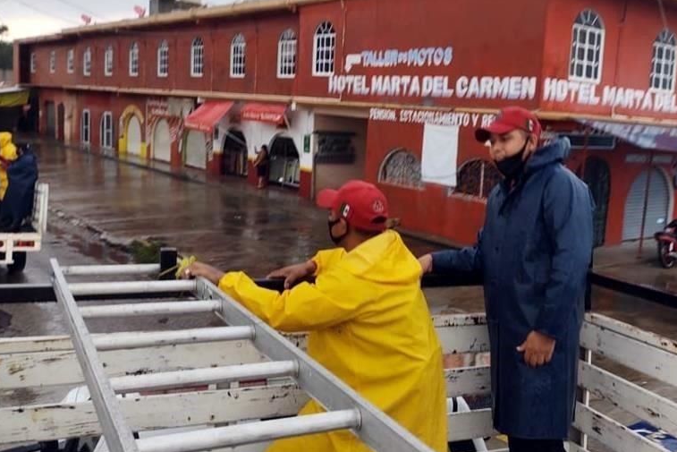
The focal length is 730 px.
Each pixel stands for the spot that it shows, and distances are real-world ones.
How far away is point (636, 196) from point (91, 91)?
26.8 m

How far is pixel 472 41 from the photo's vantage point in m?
14.6

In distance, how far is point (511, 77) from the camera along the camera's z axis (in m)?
13.9

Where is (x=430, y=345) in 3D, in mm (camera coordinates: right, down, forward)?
(336, 436, 2686)

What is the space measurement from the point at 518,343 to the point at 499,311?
16 cm

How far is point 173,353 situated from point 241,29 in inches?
837

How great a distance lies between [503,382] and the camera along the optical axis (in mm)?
2988

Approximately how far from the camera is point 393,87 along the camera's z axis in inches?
658

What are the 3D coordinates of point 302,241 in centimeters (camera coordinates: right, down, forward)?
(-71, 30, 1463)

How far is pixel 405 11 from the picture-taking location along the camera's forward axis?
637 inches

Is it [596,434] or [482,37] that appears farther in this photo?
[482,37]

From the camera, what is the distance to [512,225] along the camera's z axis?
2.94 metres

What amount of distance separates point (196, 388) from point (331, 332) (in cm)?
173

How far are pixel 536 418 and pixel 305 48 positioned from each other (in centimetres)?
1785

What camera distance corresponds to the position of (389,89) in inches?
664

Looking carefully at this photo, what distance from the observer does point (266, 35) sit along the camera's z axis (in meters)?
22.0

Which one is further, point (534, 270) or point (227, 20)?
point (227, 20)

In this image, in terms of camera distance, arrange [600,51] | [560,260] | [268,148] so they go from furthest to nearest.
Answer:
1. [268,148]
2. [600,51]
3. [560,260]

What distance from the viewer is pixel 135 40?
2972 centimetres

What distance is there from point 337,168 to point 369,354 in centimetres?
1798

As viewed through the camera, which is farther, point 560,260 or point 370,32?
point 370,32

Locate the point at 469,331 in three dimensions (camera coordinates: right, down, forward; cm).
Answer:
(62, 50, 347)

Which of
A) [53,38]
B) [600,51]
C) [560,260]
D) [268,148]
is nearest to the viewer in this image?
[560,260]
